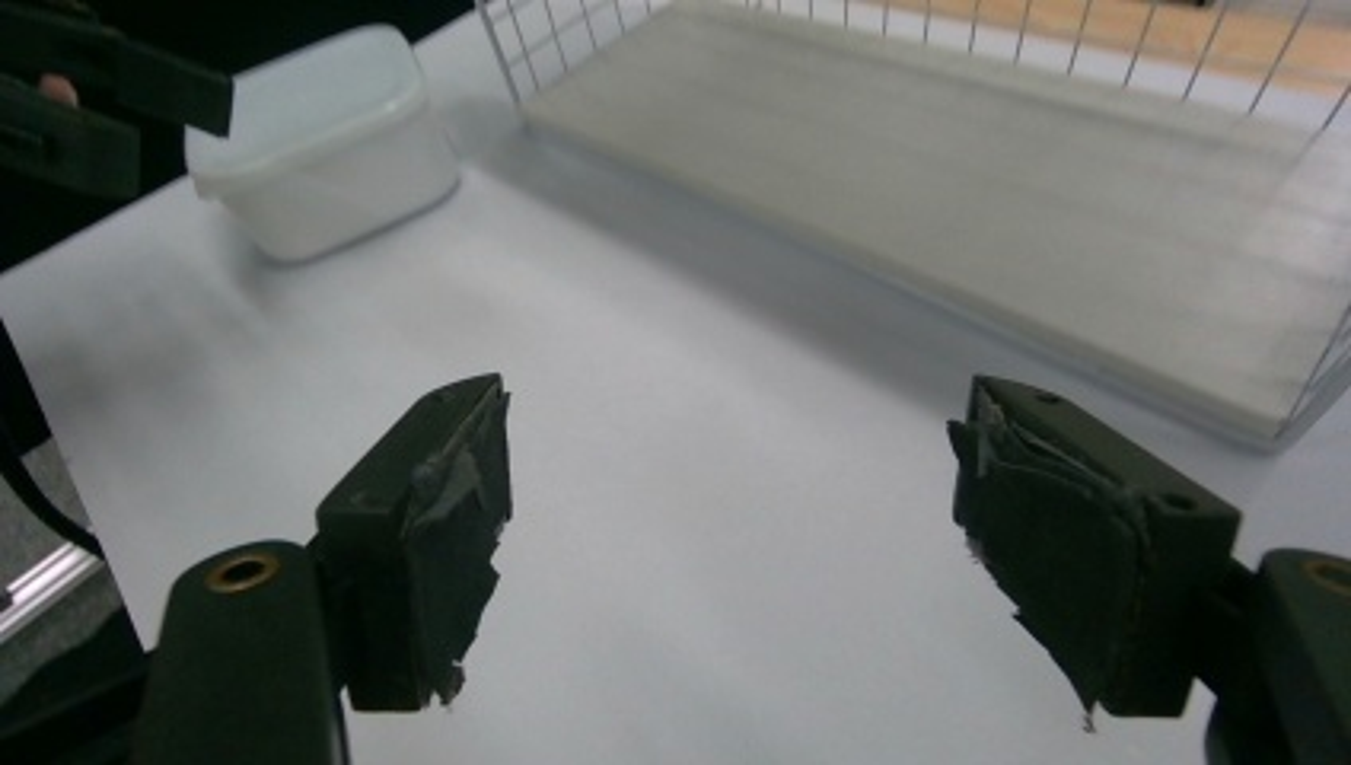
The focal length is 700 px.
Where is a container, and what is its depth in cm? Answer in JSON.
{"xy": [326, 135], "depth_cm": 33.4}
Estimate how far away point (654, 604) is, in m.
0.227
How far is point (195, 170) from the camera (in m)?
0.332
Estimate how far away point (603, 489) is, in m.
0.256
